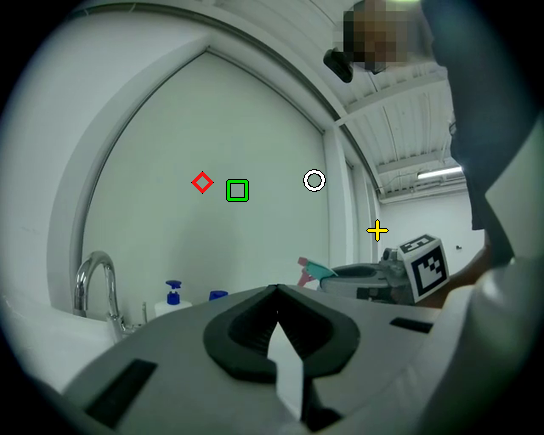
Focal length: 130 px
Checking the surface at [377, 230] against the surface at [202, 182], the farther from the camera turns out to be the surface at [377, 230].
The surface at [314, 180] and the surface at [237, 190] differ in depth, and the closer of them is the surface at [237, 190].
